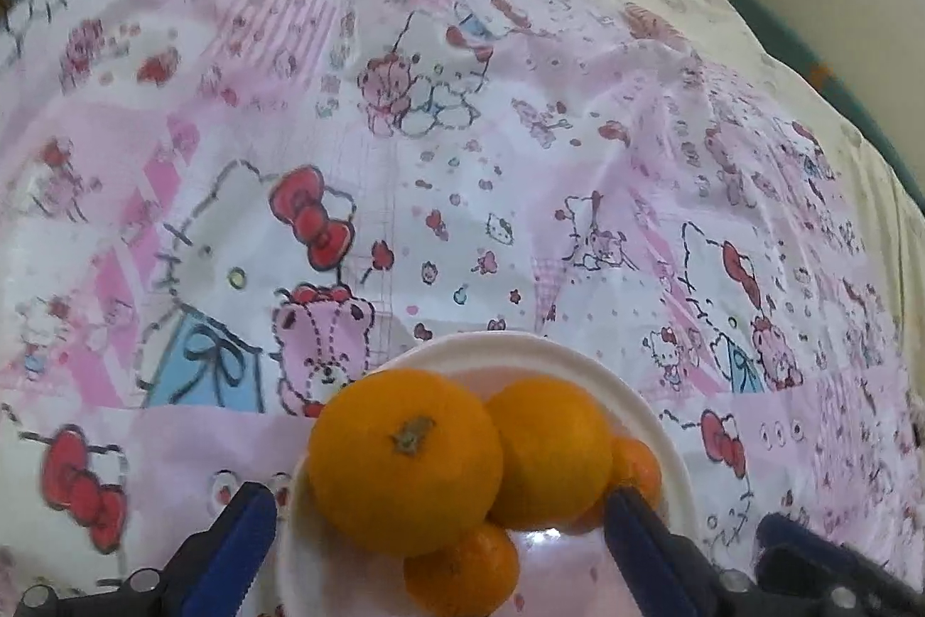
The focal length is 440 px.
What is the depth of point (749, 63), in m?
0.581
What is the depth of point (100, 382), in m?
0.134
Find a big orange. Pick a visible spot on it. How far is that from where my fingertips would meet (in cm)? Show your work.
Where the fingertips would meet: pixel (437, 485), depth ≈ 13.1 cm
Big orange: pixel (406, 451), depth ≈ 11.6 cm
Forward = object depth - fingertip depth = 11.6 - 13.1 = -1.5 cm
Right of the fingertips ≈ -0.8 cm
Down from the fingertips ≈ -1.3 cm
Total distance = √(forward² + right² + down²) = √((-1.5)² + (-0.8)² + (-1.3)²) = 2.1 cm
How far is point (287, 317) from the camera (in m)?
0.176
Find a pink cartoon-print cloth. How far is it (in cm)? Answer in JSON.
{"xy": [244, 159], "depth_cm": 19.9}
